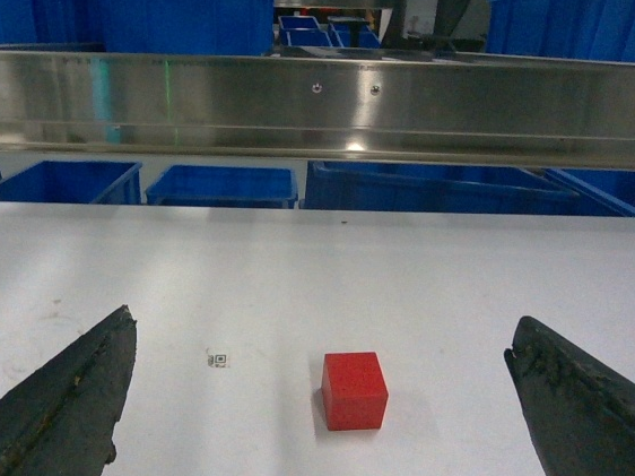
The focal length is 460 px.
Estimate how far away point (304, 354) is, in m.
0.354
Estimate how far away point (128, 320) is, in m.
0.094
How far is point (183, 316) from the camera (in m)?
0.387
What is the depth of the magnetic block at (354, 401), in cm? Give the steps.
Physical span ≈ 4.9 cm
Edges: (354, 353), (354, 430)
Span in the image = 430 - 353 = 77 px
Distance from the camera = focal length × physical span / span in the image = 460 × 4.9 / 77 = 29.3 cm
